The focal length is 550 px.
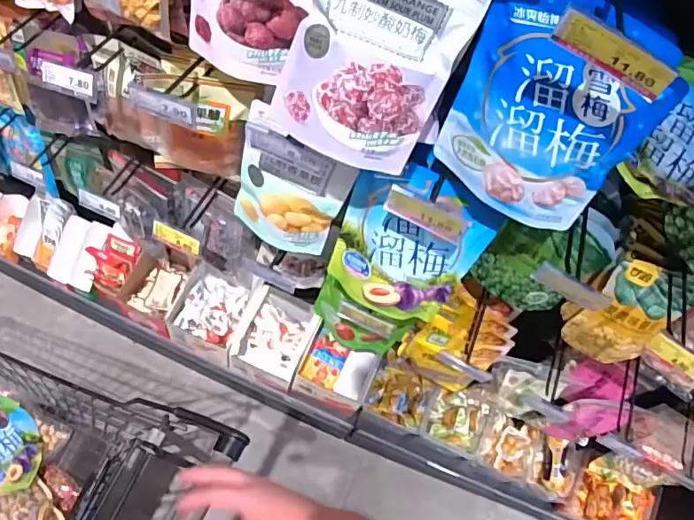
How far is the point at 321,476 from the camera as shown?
1379 mm

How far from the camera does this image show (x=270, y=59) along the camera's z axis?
58.7 cm

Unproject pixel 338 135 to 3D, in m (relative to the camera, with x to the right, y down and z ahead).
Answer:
(-0.007, -0.126, 0.545)

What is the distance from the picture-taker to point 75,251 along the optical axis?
131.1 cm

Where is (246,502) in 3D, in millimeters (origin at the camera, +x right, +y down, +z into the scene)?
(-89, 216, 448)

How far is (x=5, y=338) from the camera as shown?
137.5 centimetres

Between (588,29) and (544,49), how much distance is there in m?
0.110

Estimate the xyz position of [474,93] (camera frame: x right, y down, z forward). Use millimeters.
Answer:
(136, -179, 551)

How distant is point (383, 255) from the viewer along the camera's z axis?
2.539 ft

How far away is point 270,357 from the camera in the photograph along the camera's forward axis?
1.308 meters

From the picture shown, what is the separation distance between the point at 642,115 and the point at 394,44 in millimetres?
246

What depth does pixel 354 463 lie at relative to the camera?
4.541 feet

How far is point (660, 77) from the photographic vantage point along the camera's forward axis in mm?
361

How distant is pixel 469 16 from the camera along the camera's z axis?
44.7 cm
